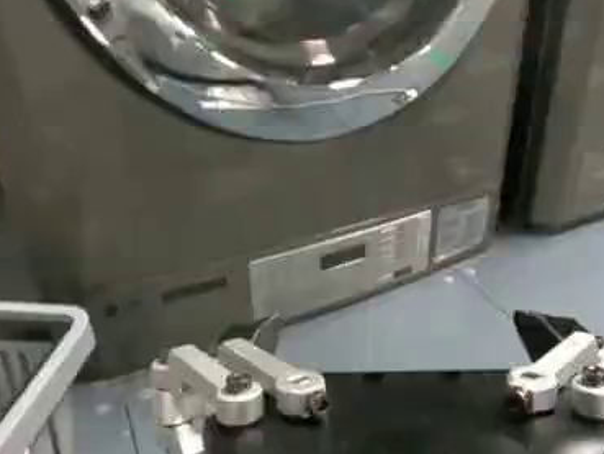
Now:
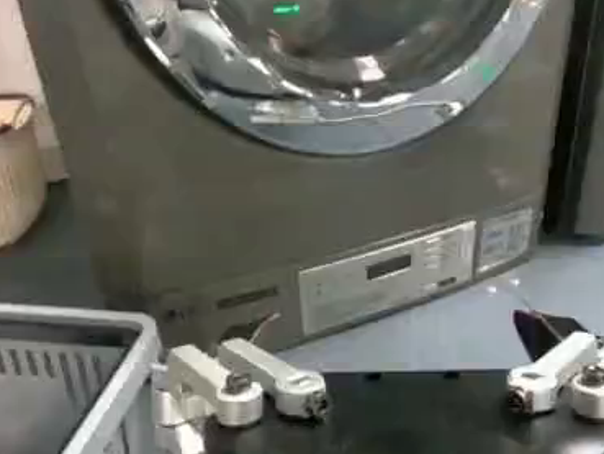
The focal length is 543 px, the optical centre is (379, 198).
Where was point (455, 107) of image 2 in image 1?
[411, 94]
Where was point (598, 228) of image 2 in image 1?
[552, 218]
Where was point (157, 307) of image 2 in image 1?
[97, 300]
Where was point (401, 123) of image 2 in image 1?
[358, 110]
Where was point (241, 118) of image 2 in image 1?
[189, 104]
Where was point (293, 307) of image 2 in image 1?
[244, 299]
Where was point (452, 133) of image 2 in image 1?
[409, 122]
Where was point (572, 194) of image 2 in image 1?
[527, 184]
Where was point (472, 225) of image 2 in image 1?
[428, 214]
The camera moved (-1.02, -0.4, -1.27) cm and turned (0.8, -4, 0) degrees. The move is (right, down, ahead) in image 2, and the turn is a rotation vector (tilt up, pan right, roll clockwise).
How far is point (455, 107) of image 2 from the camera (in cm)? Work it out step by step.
Same point in image 1: (411, 94)
Lens distortion: small
Without the rotation = (411, 94) rotated by (-0.8, 4, 0) degrees = (449, 101)
Disparity in x = 449 - 455 = -6 px, too small to triangulate
Estimated depth ~ 69.5 cm
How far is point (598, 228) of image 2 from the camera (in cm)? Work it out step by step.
Same point in image 1: (552, 218)
Lens distortion: small
Without the rotation = (552, 218) rotated by (-0.8, 4, 0) degrees = (595, 226)
Disparity in x = 595 - 598 = -3 px, too small to triangulate
Estimated depth ~ 97.0 cm
